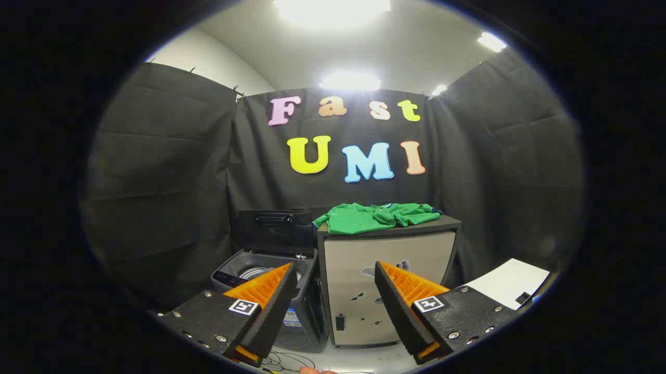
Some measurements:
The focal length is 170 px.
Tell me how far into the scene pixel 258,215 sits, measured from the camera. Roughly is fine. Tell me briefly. Along the camera's viewing axis, pixel 258,215 is 69 cm out.
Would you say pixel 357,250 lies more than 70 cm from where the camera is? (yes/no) No.
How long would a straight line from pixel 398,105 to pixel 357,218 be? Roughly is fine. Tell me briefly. In the real scene, pixel 398,105 and pixel 357,218 are separated by 135 cm, point to point.
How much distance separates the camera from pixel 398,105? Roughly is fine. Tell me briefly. In camera coordinates, pixel 398,105 has a depth of 126 cm.
